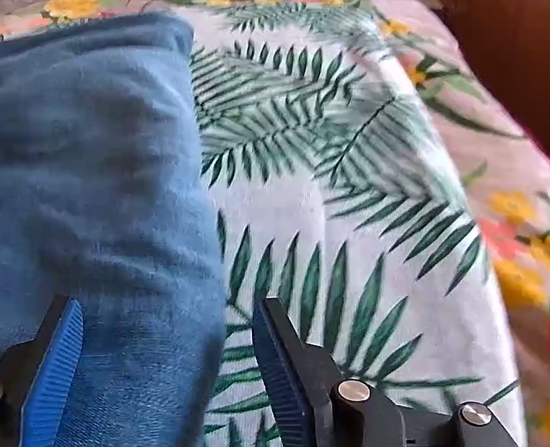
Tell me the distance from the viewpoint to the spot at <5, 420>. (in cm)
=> 6.3
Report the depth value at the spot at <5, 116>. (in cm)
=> 18.3
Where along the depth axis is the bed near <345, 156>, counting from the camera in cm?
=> 24.9
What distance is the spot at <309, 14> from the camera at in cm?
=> 42.6
